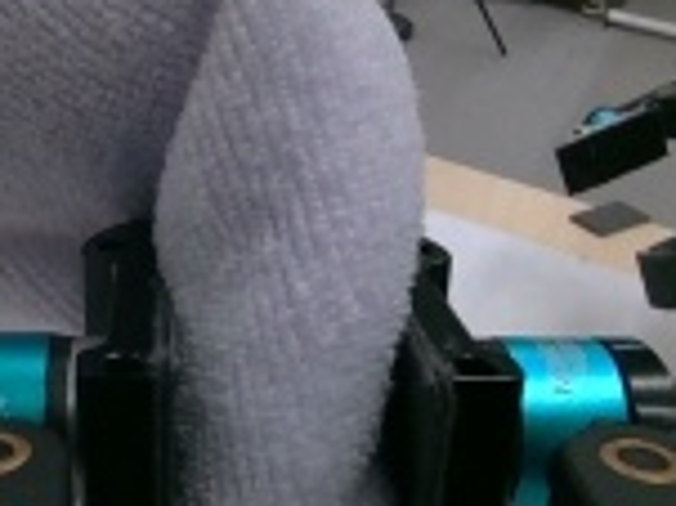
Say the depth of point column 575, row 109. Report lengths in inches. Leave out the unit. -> 99.4
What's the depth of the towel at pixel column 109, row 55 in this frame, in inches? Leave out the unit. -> 3.4
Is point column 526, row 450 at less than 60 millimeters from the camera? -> No.
